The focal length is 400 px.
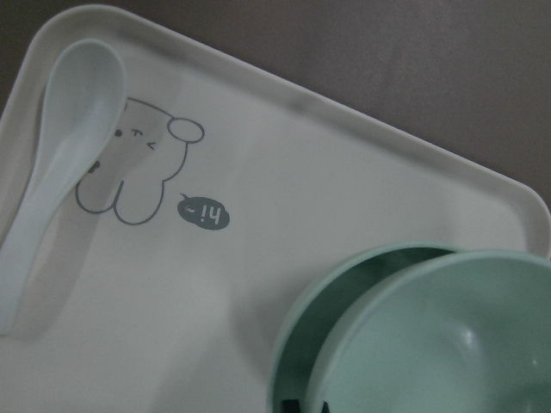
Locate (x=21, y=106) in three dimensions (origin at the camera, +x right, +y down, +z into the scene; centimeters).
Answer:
(-12.2, -4.9, 19.2)

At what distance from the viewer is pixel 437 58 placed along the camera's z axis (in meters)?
0.24

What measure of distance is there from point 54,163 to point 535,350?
0.24m

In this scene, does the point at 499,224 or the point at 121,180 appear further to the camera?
the point at 499,224

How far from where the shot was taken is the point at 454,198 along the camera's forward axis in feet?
0.79

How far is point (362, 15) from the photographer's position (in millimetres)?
230

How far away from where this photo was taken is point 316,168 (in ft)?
0.74

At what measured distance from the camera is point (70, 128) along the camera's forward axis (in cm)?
19.1

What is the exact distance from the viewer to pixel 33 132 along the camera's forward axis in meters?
0.20

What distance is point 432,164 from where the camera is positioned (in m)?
0.24

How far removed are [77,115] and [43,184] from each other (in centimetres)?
3.6

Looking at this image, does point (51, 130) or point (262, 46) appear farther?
point (262, 46)

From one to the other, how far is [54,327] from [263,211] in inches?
4.80

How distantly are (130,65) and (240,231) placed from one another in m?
0.10

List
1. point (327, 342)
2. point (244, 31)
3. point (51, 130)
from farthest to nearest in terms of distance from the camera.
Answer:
1. point (244, 31)
2. point (51, 130)
3. point (327, 342)

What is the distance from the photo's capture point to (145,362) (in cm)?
21.2

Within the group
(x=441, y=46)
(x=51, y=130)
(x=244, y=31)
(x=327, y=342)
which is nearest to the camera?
(x=327, y=342)

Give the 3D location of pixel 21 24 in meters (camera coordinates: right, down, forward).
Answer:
(-0.126, -0.092, 0.198)

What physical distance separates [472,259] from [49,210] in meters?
0.19

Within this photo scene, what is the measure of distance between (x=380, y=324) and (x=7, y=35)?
0.749ft

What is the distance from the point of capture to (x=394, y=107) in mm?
235

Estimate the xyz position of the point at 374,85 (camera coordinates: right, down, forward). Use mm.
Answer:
(57, -72, 232)

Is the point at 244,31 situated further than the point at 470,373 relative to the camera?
Yes
